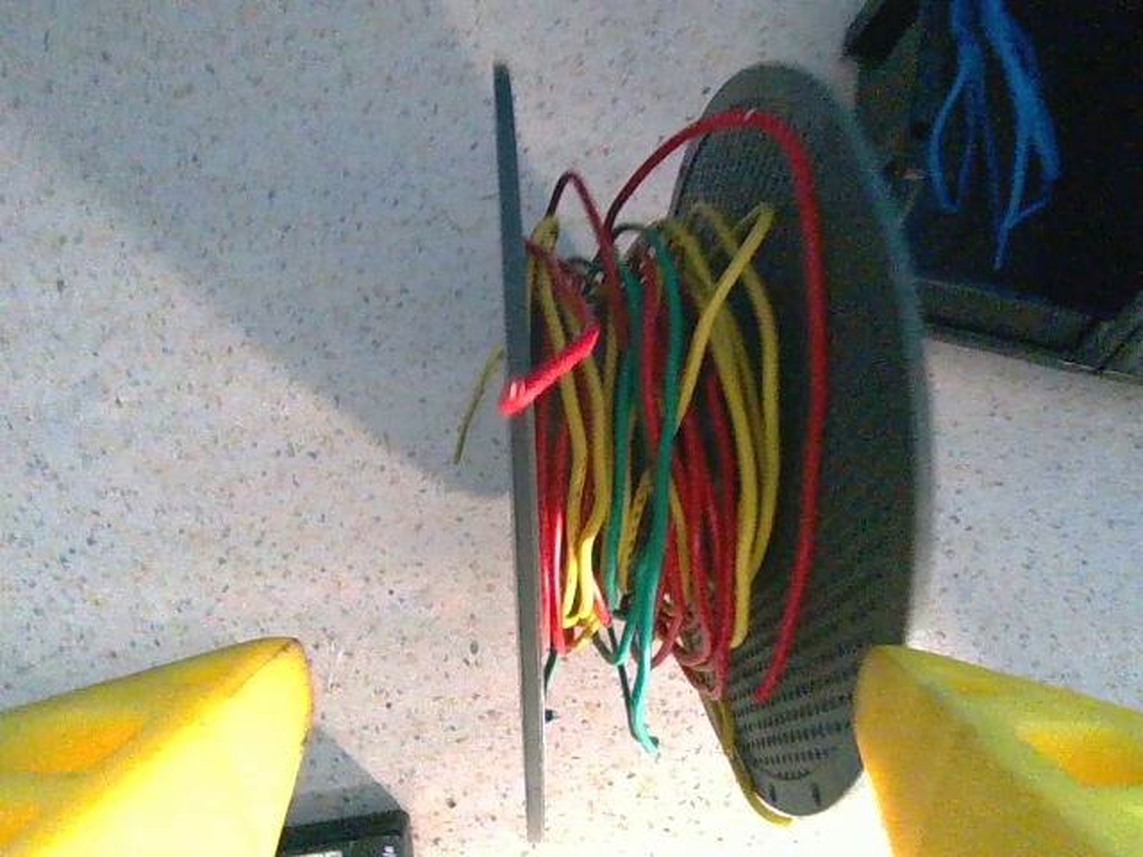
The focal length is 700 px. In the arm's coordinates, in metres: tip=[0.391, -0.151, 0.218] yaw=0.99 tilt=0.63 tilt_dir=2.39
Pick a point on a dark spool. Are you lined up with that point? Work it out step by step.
Dark spool: pixel (840, 482)
Going straight down, the gripper lands at: (523, 578)
Offset right in the image ≈ 0.055 m
Offset up in the image ≈ 0.030 m
Image right, in the arm's axes = (cos(yaw), sin(yaw)) = (cos(0.99), sin(0.99)) = (0.549, 0.836)
Image up, in the arm's axes = (-sin(yaw), cos(yaw)) = (-0.836, 0.549)
Move = offset right × image right + offset up × image up = 0.055 × (0.549, 0.836) + 0.030 × (-0.836, 0.549) = (0.005, 0.062) m
Target = tip + move = (0.391, -0.151) + (0.005, 0.062) = (0.396, -0.089) m
Distance to move = √(0.005² + 0.062²) = 0.062 m
Lined up (within 0.02 m)? 0.062 ≥ 0.02, so no
